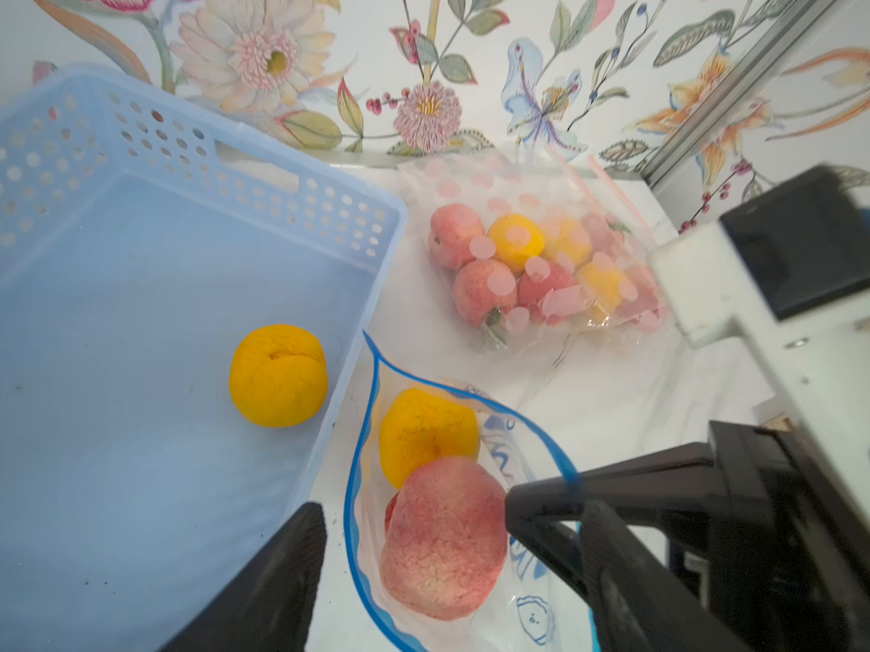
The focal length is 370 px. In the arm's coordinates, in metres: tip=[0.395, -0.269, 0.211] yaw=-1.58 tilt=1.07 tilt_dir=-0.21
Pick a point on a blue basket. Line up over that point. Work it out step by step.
Blue basket: pixel (119, 254)
Spot straight below the gripper: (403, 537)
Error right in the image ≈ -0.207 m
Error up in the image ≈ 0.183 m
Image right, in the arm's axes = (cos(yaw), sin(yaw)) = (cos(-1.58), sin(-1.58)) = (-0.009, -1.000)
Image up, in the arm's axes = (-sin(yaw), cos(yaw)) = (1.000, -0.009)
Move = error right * image right + error up * image up = -0.207 * (-0.009, -1.000) + 0.183 * (1.000, -0.009) = (0.185, 0.205) m
New position = tip + move = (0.395, -0.269) + (0.185, 0.205) = (0.580, -0.064) m
Length of the move = sqrt(0.185^2 + 0.205^2) = 0.276 m
Already lined up (within 0.02 m)? 0.276 >= 0.02, so no
